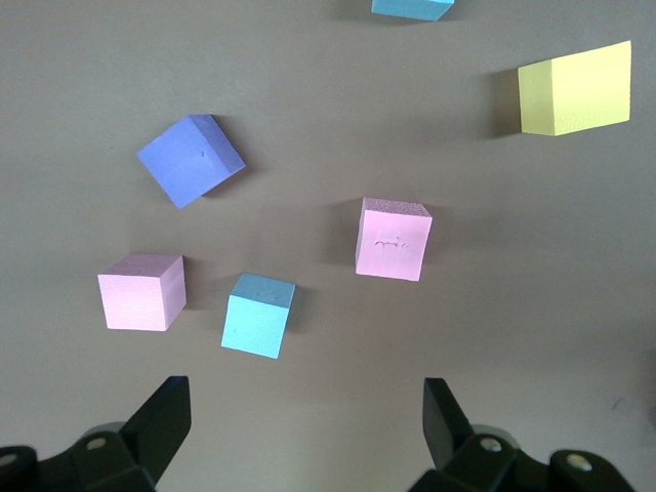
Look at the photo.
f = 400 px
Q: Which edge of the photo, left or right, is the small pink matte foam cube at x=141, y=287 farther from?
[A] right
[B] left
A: A
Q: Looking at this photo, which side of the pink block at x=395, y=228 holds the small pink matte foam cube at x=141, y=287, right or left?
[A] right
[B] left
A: B
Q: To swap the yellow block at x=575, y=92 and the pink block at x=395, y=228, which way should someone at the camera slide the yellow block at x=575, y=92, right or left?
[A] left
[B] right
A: A
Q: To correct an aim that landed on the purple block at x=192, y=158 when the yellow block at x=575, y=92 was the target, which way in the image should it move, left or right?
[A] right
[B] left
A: A
